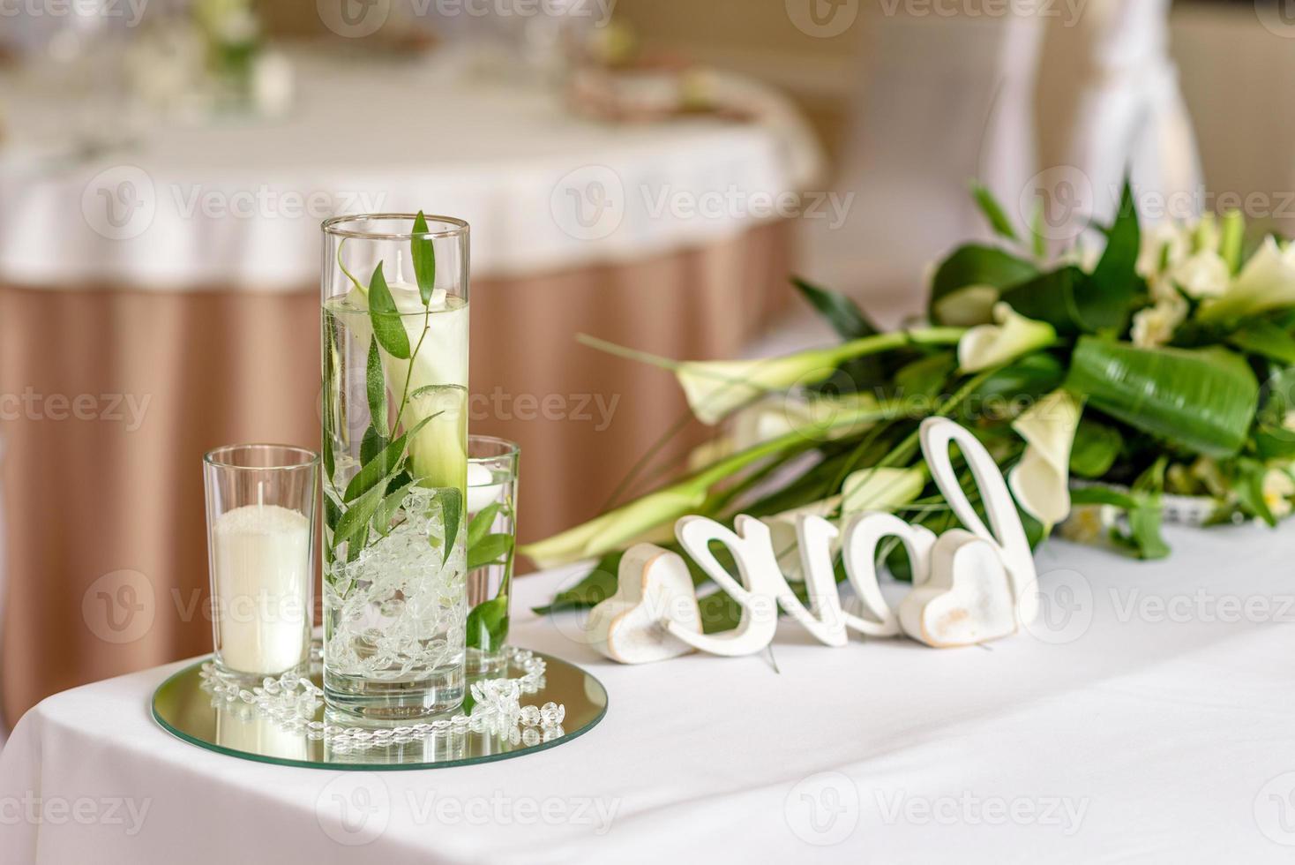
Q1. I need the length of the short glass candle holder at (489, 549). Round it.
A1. ~0.13 meters

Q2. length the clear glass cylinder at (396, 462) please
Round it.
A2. ~0.25 meters

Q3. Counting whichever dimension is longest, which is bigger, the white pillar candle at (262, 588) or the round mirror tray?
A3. the round mirror tray

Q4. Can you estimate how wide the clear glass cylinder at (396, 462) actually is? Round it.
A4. ~0.07 meters

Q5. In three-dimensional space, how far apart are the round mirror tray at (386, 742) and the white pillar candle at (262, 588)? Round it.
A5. ~0.11 meters

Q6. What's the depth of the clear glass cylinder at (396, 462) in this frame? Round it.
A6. ~1.09 meters

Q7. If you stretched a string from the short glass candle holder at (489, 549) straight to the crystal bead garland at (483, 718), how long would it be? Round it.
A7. ~0.09 meters

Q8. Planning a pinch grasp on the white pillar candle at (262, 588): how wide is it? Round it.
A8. ~0.05 meters

